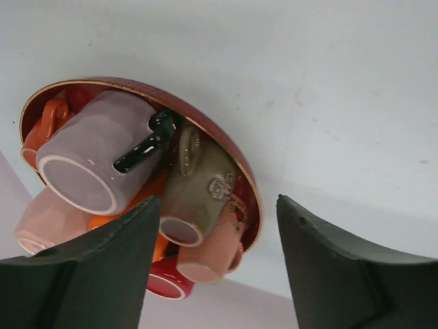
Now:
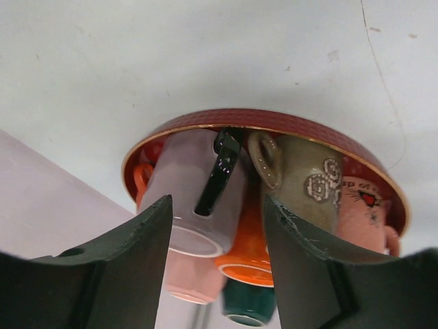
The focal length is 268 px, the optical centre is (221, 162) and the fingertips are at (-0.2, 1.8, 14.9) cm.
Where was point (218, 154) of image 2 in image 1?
[153, 130]
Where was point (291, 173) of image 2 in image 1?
[203, 170]
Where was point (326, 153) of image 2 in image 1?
[231, 167]
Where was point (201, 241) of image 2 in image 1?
[99, 194]
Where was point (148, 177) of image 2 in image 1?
[57, 116]
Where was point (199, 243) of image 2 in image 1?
[94, 195]
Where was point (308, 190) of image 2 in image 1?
[210, 188]
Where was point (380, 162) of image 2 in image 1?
[258, 191]
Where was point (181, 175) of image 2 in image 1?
[110, 130]
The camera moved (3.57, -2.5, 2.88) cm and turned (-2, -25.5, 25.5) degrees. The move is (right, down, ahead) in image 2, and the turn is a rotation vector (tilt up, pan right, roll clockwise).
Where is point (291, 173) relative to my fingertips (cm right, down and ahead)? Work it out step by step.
Match in image 1: (203, 170)
Lens distortion: small
Corrected for the turn = (203, 170) rotated by (2, 25.5, -25.5) degrees = (327, 141)
Disparity in x = 327 - 291 = 36 px
Pixels from centre = 327 - 221 = 106 px
Depth = (focal length * move right - pixels from centre * move ahead) / disparity = (268 * 3.57 - 106 * 2.88) / 36 = (956.76 - 305.28) / 36 = 651.48 / 36 = 18.1 cm
Right of the camera = (x - centre x) * depth / focal length = (291 - 221) * 18.1 / 268 = 4.7 cm
Down from the camera = (y - centre y) * depth / focal length = (173 - 162) * 18.1 / 268 = 0.7 cm
From the fingertips = (right, down, depth) - fingertips = (4.7, 0.7, 18.1) - (-0.2, 1.8, 14.9) = (4.9, -1.1, 3.2) cm
If I closed now, would that point be between the fingertips? no
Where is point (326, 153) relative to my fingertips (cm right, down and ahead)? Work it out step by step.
Match in image 1: (231, 167)
Lens distortion: small
Corrected for the turn = (231, 167) rotated by (2, 25.5, -25.5) degrees = (356, 124)
Disparity in x = 356 - 326 = 30 px
Pixels from centre = 356 - 221 = 135 px
Depth = (focal length * move right - pixels from centre * move ahead) / disparity = (268 * 3.57 - 135 * 2.88) / 30 = (956.76 - 388.8) / 30 = 567.96 / 30 = 18.9 cm
Right of the camera = (x - centre x) * depth / focal length = (326 - 221) * 18.9 / 268 = 7.4 cm
Down from the camera = (y - centre y) * depth / focal length = (153 - 162) * 18.9 / 268 = -0.6 cm
From the fingertips = (right, down, depth) - fingertips = (7.4, -0.6, 18.9) - (-0.2, 1.8, 14.9) = (7.6, -2.4, 4.0) cm
If I closed now, would that point be between the fingertips? no
